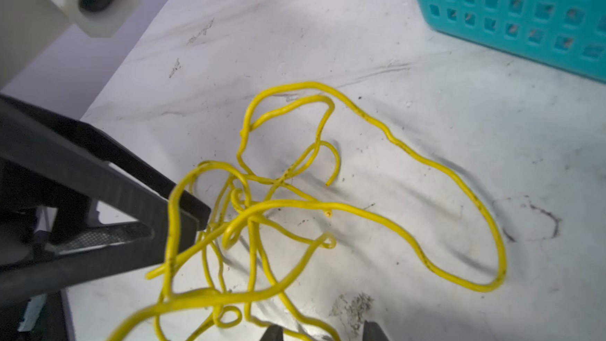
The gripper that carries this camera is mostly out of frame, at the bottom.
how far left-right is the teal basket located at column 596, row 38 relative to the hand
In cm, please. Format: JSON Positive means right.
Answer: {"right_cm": 10.7}
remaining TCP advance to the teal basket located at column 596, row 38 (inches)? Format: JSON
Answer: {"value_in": 1.7}
